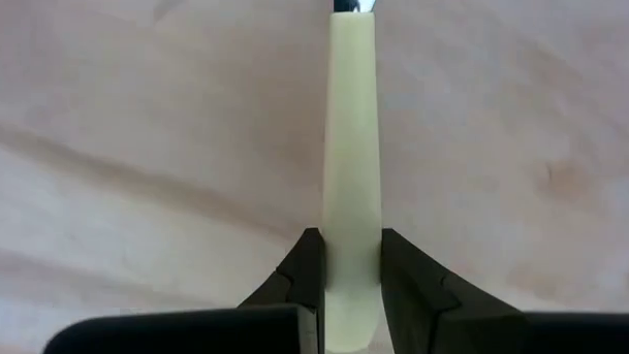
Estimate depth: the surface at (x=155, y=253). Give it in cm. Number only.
12.9
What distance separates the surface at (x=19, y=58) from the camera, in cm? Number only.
10.3
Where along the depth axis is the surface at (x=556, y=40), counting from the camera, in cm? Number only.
11.7
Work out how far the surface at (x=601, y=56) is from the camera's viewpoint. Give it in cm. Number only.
12.0
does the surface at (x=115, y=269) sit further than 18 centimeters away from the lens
No
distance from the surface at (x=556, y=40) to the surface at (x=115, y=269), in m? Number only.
0.184
